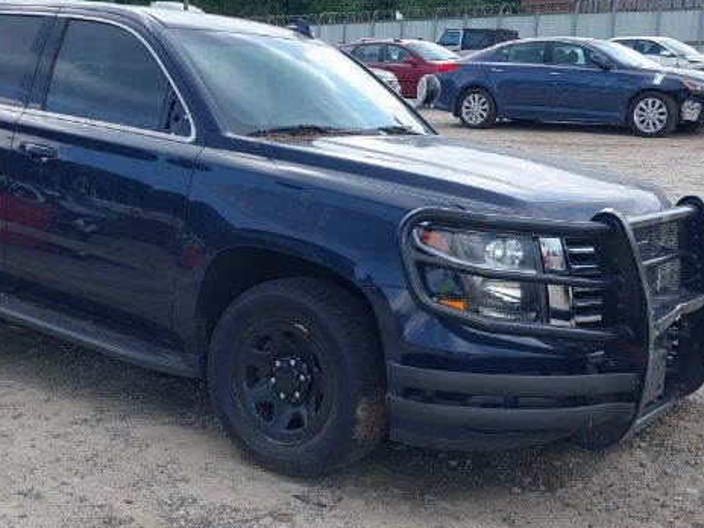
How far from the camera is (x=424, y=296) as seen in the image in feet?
13.0

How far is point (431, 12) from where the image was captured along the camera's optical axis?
1993 inches

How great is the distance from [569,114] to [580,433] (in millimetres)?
14626

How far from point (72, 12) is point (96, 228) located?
1255mm

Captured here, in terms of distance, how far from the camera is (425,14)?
50.9m

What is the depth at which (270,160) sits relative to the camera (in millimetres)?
4470

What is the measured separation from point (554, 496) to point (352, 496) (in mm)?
818

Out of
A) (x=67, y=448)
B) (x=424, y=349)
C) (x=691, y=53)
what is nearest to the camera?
(x=424, y=349)

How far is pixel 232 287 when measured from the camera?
465 centimetres

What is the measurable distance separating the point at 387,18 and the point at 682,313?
155 ft

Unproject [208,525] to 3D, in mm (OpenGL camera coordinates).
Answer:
(-540, -983, -4028)

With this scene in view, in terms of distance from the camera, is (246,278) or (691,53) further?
(691,53)

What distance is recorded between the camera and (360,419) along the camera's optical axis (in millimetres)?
4125

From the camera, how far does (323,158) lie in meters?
4.43

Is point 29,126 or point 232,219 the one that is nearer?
point 232,219

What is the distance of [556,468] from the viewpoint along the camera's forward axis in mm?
4699

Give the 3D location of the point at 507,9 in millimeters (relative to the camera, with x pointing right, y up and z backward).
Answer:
(7117, 11706, -49907)

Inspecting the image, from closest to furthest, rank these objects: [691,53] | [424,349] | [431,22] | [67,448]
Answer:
[424,349]
[67,448]
[691,53]
[431,22]

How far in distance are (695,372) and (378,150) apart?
65.7 inches

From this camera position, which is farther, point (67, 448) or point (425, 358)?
point (67, 448)

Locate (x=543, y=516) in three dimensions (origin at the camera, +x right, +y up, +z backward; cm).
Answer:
(74, -98, -426)

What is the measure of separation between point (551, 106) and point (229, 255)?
14.6m

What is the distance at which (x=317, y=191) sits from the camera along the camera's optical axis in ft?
13.9
